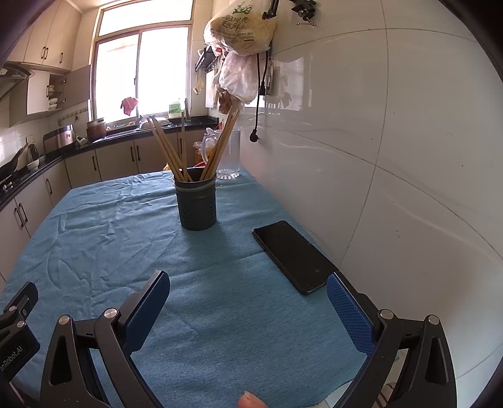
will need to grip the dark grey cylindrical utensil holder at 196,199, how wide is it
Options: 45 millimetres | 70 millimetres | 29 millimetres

70 millimetres

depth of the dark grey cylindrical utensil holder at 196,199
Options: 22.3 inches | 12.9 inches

12.9 inches

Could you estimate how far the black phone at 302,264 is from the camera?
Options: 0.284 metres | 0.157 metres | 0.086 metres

0.284 metres

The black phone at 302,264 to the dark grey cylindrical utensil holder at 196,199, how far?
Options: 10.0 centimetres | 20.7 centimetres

20.7 centimetres

